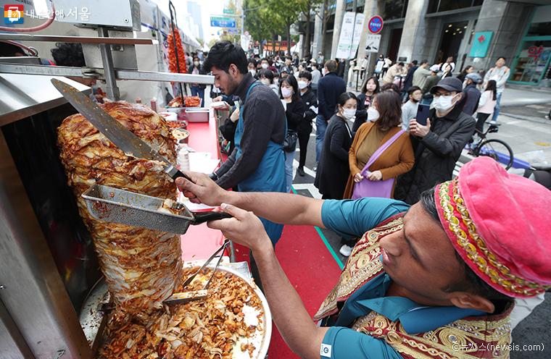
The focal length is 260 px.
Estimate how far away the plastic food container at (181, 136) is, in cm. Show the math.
Opposite edges: (172, 133), (189, 133)
Physical span ≈ 25.3 cm
Span in pixels = 189 − 172 = 17 px
Distance from the camera = focal length × physical span ÷ span in pixels = 260 × 25.3 ÷ 17 = 386.9 cm
